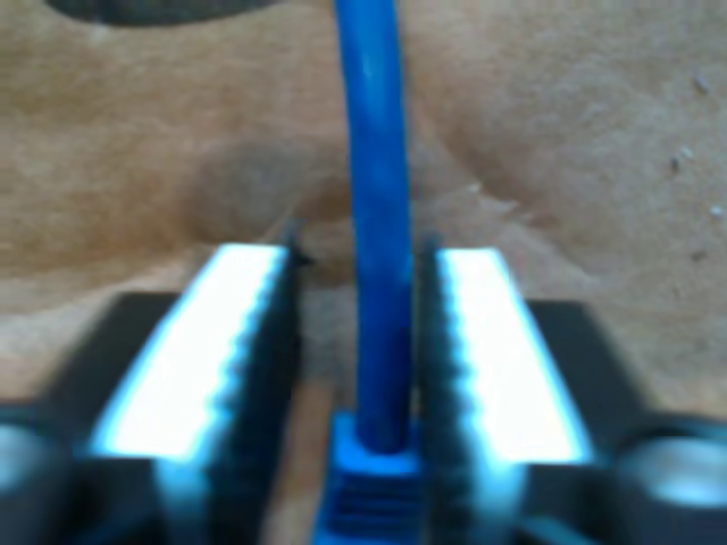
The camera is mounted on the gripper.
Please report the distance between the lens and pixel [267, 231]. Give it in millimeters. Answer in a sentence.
In this image, the depth of pixel [267, 231] is roughly 95 millimeters.

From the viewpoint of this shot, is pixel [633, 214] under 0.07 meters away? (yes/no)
No

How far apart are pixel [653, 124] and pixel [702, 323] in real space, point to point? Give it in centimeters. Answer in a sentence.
In the real scene, pixel [653, 124] and pixel [702, 323] are separated by 2.8 centimeters, point to point.

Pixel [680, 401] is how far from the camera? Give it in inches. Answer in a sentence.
The depth of pixel [680, 401] is 3.8 inches.

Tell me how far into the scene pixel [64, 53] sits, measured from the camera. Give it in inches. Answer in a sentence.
The z-distance from the camera to pixel [64, 53] is 3.7 inches.

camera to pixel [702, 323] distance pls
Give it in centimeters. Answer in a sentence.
From the lens, pixel [702, 323] is about 9.6 centimeters away.

